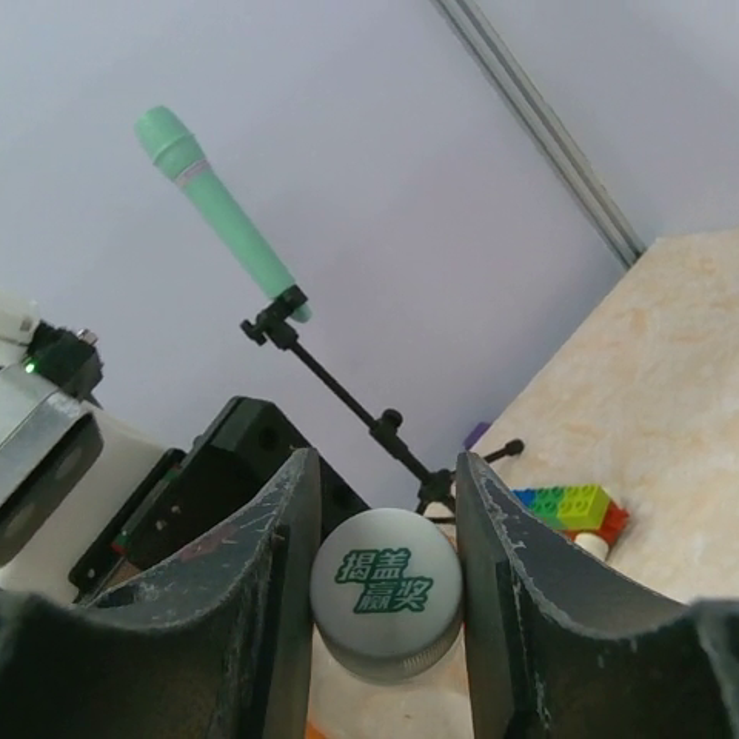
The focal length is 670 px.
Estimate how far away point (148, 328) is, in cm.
73.1
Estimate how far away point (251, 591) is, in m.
0.079
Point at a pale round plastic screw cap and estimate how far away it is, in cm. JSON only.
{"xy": [385, 568], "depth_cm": 12.3}
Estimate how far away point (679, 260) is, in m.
0.826
